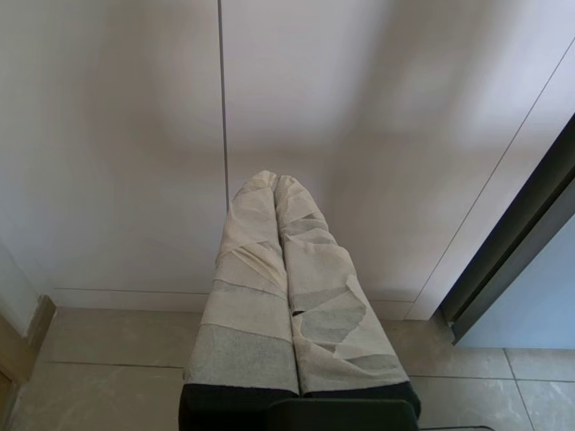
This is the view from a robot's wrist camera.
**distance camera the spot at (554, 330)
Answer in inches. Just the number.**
43.6

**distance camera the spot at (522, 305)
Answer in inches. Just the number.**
39.5

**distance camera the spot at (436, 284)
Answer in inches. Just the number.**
42.7

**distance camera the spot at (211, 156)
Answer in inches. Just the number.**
28.8

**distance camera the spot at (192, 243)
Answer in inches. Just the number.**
36.2

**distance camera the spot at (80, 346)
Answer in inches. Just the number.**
42.1

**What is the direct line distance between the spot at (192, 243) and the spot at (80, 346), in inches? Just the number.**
18.1

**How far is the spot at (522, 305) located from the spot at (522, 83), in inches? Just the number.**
21.3

